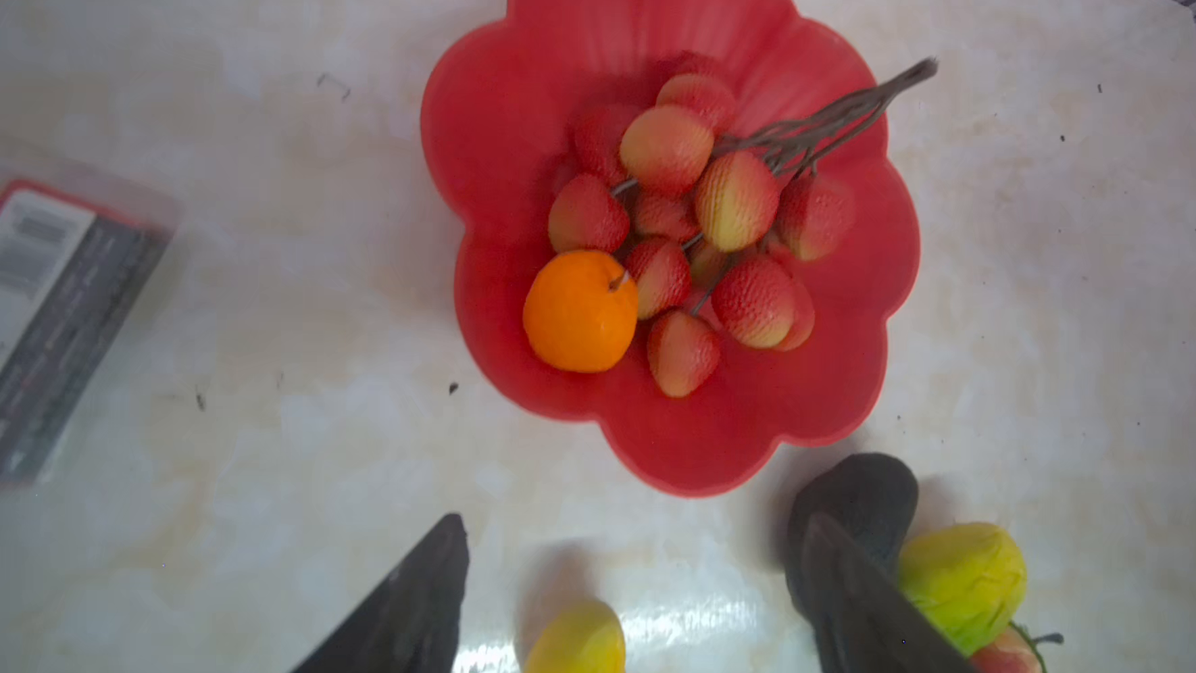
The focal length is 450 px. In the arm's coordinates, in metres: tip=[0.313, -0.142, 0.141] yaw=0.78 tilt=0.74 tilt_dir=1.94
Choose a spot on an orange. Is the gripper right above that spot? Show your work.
Orange: at (580, 313)
Going straight down, the gripper lands at: (530, 452)
Offset right in the image ≈ 0.010 m
Offset up in the image ≈ 0.056 m
Image right, in the arm's axes = (cos(yaw), sin(yaw)) = (cos(0.78), sin(0.78)) = (0.711, 0.703)
Image up, in the arm's axes = (-sin(yaw), cos(yaw)) = (-0.703, 0.711)
Move = offset right * image right + offset up * image up = 0.010 * (0.711, 0.703) + 0.056 * (-0.703, 0.711) = (-0.032, 0.047) m
Goal = tip + move = (0.313, -0.142) + (-0.032, 0.047) = (0.281, -0.095) m
Length of the move = sqrt((-0.032)^2 + 0.047^2) = 0.057 m
Lined up (within 0.02 m)? 0.057 >= 0.02, so no
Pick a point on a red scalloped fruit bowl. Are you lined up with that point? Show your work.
Red scalloped fruit bowl: at (631, 16)
Going straight down, the gripper lands at: (530, 452)
Offset right in the image ≈ 0.040 m
Offset up in the image ≈ 0.205 m
Image right, in the arm's axes = (cos(yaw), sin(yaw)) = (cos(0.78), sin(0.78)) = (0.711, 0.703)
Image up, in the arm's axes = (-sin(yaw), cos(yaw)) = (-0.703, 0.711)
Move = offset right * image right + offset up * image up = 0.040 * (0.711, 0.703) + 0.205 * (-0.703, 0.711) = (-0.116, 0.174) m
Goal = tip + move = (0.313, -0.142) + (-0.116, 0.174) = (0.197, 0.032) m
Length of the move = sqrt((-0.116)^2 + 0.174^2) = 0.209 m
Lined up (within 0.02 m)? 0.209 >= 0.02, so no
